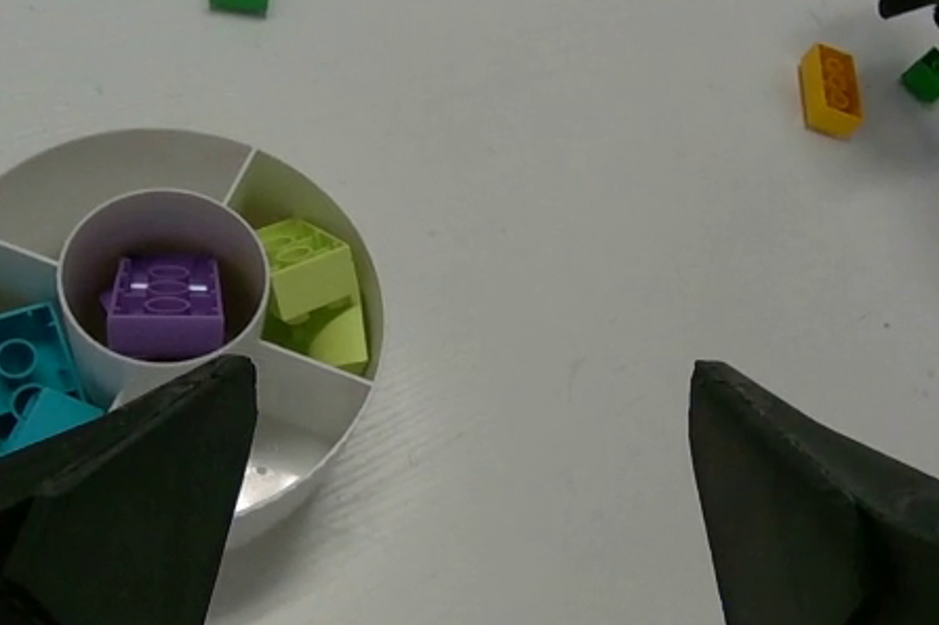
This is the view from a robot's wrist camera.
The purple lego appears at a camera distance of 9.8 inches.
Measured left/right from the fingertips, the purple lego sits 3.8 inches to the left.
